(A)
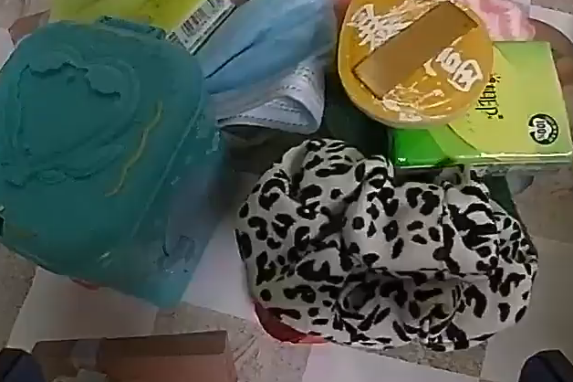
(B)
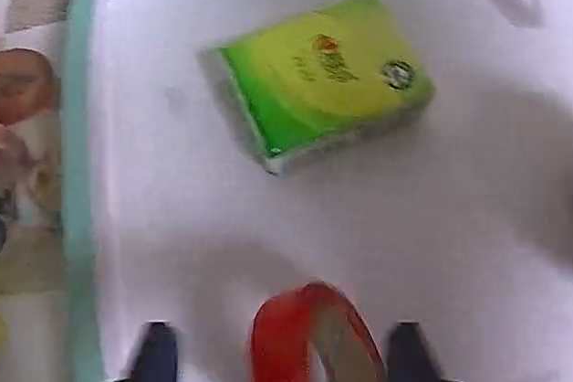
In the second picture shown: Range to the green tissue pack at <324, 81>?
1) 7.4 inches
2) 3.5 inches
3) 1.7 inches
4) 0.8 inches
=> 1
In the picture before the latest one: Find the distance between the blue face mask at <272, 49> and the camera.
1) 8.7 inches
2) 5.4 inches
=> 1
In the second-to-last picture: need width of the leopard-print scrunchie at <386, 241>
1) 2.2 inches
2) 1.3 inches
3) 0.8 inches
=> 1
